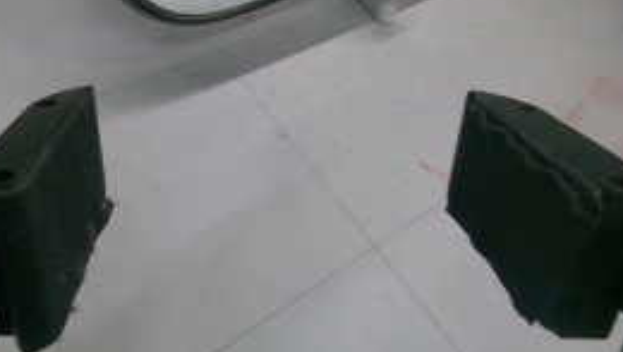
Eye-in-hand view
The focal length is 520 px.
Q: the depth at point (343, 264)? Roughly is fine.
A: 16 centimeters
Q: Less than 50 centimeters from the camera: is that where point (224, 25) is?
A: Yep
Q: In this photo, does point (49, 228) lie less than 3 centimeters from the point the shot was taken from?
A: Nope
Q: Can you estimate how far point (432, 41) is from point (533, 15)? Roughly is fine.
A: 7 centimeters
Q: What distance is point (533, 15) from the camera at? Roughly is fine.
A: 26 centimeters
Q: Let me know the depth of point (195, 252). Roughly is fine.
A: 15 centimeters
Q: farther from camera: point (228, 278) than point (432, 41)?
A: Nope
